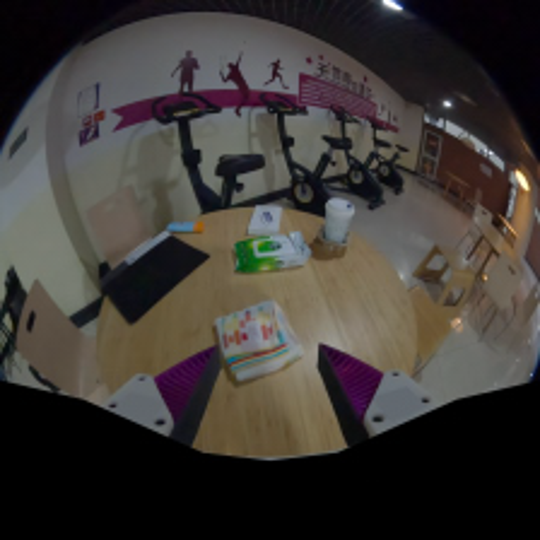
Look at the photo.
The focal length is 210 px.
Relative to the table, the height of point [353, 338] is 0.000m.
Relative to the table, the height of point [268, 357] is 0.032m.
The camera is 0.404m above the table.
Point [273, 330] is 0.044m above the table.
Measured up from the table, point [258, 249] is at 0.035m.
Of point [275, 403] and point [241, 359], point [275, 403] is lower.
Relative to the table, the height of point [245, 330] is 0.039m.
